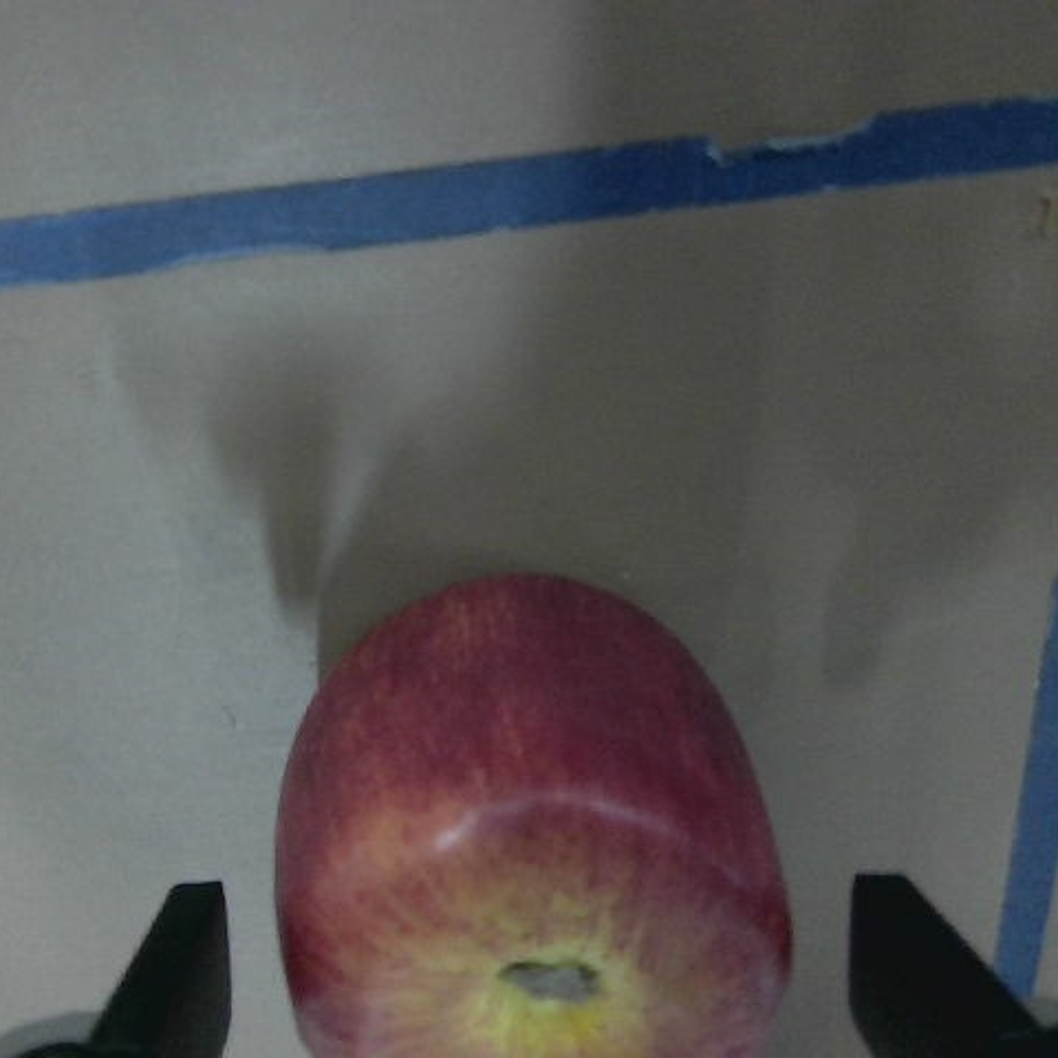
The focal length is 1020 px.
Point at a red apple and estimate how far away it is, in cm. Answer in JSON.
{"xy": [527, 869], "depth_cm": 12.3}
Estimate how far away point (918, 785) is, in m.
0.196
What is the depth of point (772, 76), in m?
0.142
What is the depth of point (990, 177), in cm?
14.8
